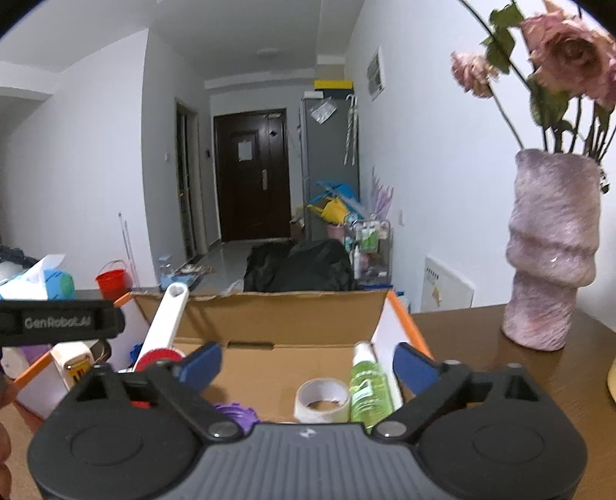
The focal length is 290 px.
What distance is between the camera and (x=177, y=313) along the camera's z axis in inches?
10.98

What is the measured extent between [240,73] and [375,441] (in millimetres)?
4690

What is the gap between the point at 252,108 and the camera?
383.9cm

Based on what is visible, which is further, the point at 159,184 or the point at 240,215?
the point at 240,215

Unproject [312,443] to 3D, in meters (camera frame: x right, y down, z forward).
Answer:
(0.001, 0.034, 0.052)

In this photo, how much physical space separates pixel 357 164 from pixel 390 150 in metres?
1.030

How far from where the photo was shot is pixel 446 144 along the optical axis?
95.6 centimetres

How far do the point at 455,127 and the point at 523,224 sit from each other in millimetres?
832

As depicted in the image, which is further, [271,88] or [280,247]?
[271,88]

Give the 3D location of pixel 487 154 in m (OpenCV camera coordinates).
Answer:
(0.552, -0.383, 0.704)

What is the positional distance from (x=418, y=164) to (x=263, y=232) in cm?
351.1

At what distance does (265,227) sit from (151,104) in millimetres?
2712

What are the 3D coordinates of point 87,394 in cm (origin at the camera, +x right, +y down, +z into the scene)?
(-6.8, 3.6, 6.3)

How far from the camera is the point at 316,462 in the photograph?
0.153ft

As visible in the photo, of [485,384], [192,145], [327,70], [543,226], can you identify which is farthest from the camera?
[192,145]

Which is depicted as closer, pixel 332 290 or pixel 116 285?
pixel 332 290

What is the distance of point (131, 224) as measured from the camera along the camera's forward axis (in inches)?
87.63

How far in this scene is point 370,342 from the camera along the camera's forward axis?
0.323 m

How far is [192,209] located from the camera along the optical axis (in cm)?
354.7

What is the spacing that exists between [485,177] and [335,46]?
9.621 feet

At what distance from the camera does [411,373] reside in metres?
0.116

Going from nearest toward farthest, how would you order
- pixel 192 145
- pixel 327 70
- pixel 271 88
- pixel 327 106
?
pixel 327 106 → pixel 327 70 → pixel 192 145 → pixel 271 88

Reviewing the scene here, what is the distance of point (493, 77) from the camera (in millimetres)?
235
